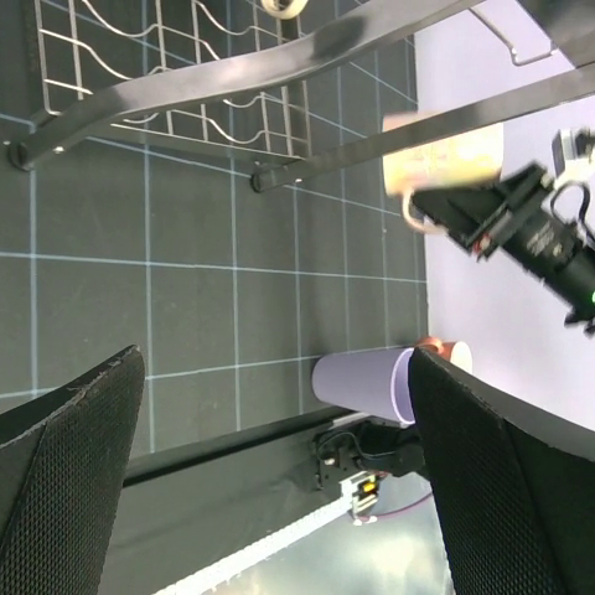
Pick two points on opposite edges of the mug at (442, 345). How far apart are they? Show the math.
Actual size ~ 8.3 cm
Edge pixels: (425, 337), (471, 360)
Size in the image = sqrt((471 - 425)**2 + (360 - 337)**2) = 51 px
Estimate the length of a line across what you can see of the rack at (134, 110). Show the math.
Actual size ~ 41.6 cm
Edge pixels: (44, 95), (590, 95)
Size in the image = 590 - 44 = 546 px
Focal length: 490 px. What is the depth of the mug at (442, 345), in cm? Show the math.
Distance = focal length * actual size / size in the image = 490 * 8.3 / 51 = 79.7 cm
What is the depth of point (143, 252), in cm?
45.8
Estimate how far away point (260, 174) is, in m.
0.557
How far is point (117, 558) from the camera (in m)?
0.420
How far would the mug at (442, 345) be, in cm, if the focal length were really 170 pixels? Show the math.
Distance = focal length * actual size / size in the image = 170 * 8.3 / 51 = 27.7 cm
